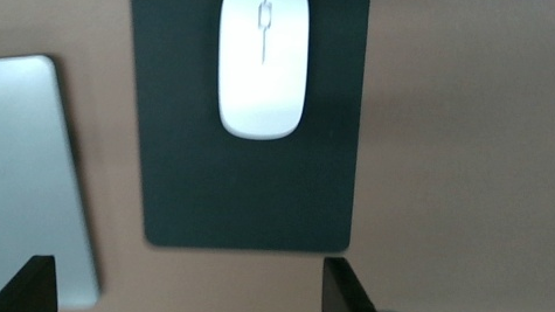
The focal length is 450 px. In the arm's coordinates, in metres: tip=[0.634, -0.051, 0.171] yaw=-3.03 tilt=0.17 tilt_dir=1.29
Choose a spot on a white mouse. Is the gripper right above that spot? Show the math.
White mouse: at (264, 22)
Going straight down, the gripper lands at: (219, 134)
Error right in the image ≈ 0.032 m
Error up in the image ≈ 0.083 m
Image right, in the arm's axes = (cos(yaw), sin(yaw)) = (cos(-3.03), sin(-3.03)) = (-0.994, -0.111)
Image up, in the arm's axes = (-sin(yaw), cos(yaw)) = (0.111, -0.994)
Move = error right · image right + error up · image up = 0.032 · (-0.994, -0.111) + 0.083 · (0.111, -0.994) = (-0.023, -0.086) m
New position = tip + move = (0.634, -0.051) + (-0.023, -0.086) = (0.611, -0.137) m
Length of the move = √((-0.023)² + (-0.086)²) = 0.089 m
Lined up (within 0.02 m)? 0.089 ≥ 0.02, so no
